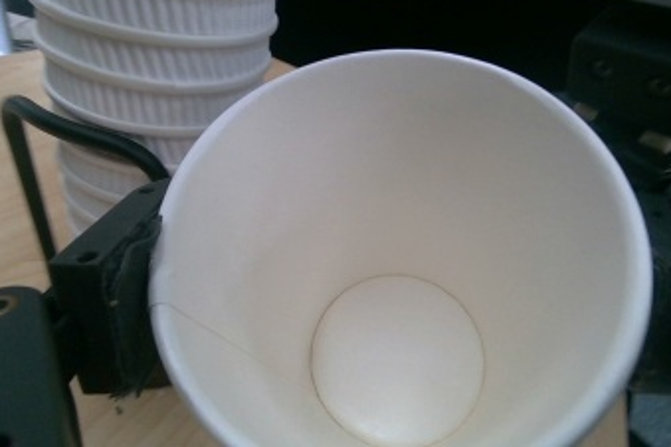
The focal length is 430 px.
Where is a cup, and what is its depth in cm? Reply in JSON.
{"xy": [402, 269], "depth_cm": 13.4}
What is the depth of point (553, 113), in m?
0.082
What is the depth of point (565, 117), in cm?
8.0
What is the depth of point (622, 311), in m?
0.065
